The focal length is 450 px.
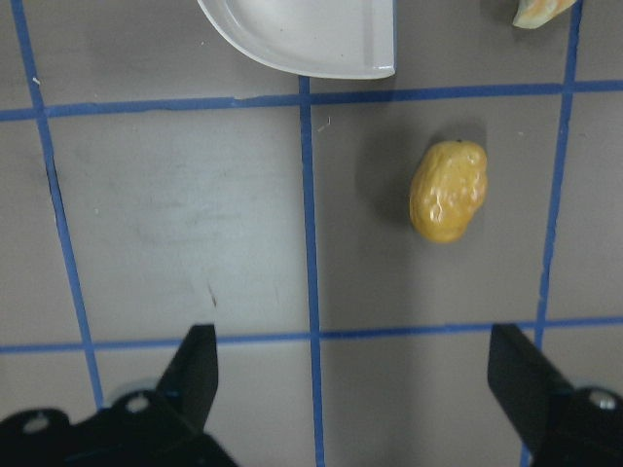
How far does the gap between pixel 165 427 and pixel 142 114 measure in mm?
379

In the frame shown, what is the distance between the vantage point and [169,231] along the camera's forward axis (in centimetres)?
43.6

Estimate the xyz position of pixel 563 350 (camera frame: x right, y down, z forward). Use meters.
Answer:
(0.257, 0.123, 0.468)

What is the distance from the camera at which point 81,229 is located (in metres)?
0.434

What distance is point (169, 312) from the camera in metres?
0.453

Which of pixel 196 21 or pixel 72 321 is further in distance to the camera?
pixel 72 321

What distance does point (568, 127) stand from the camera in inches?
16.66

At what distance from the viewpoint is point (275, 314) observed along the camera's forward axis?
1.493ft

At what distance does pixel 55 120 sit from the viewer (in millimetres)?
412

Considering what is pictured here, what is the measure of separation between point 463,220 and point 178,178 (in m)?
0.264

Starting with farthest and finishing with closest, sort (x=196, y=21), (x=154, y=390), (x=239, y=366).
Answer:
1. (x=239, y=366)
2. (x=196, y=21)
3. (x=154, y=390)

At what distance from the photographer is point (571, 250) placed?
447mm

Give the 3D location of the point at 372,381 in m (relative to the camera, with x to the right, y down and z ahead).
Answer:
(0.059, 0.157, 0.472)

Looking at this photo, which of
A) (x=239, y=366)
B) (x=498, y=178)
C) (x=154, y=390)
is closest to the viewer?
(x=154, y=390)

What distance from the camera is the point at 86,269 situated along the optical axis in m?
0.442

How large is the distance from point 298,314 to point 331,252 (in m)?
0.073

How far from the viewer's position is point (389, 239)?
0.442 metres

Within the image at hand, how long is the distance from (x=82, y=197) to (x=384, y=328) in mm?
323

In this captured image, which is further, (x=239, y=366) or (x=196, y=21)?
(x=239, y=366)

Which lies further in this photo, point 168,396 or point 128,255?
point 128,255

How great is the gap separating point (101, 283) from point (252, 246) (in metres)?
0.155

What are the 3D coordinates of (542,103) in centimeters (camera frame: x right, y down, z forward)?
(21.1, -12.0, 41.8)

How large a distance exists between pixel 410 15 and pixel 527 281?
11.02 inches
